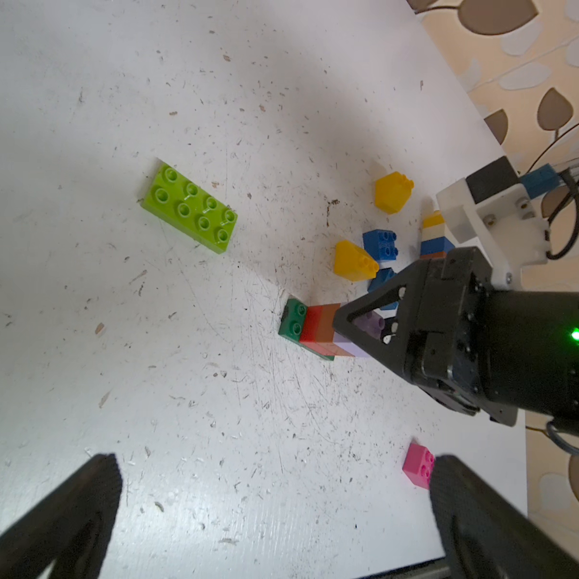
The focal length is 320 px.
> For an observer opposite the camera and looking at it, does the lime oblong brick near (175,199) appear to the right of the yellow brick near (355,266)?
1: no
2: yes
2
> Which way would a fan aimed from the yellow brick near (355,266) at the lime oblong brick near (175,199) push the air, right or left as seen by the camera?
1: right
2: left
2
